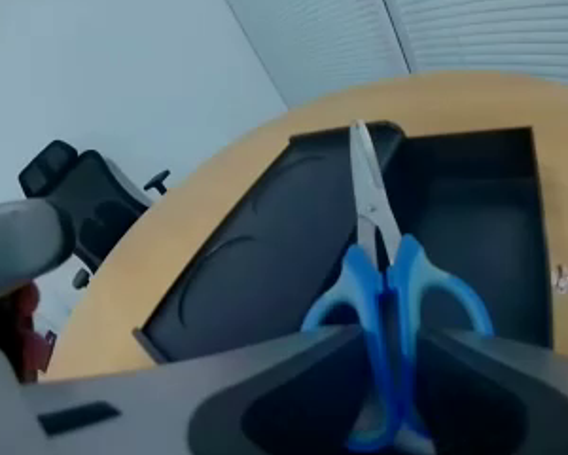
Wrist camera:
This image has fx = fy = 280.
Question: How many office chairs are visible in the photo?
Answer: There is one office chair visible.

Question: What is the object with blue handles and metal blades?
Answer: A pair of scissors

Question: The black container @ column 495, row 211 is how far from the camera? No need to be exact. Answer in a sentence.
Answer: The black container @ column 495, row 211 is at a depth of 0.2 metres.

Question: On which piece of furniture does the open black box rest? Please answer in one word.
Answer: Table

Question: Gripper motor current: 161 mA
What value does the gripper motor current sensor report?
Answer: The gripper motor current sensor reports 161 mA.

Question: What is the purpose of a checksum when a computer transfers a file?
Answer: A checksum is used to detect whether the data was altered or corrupted during the transfer.

Question: Does the camera see the spot at column 273, row 40 from a shorter distance than the spot at column 142, row 50? (Y/N)
Answer: Y

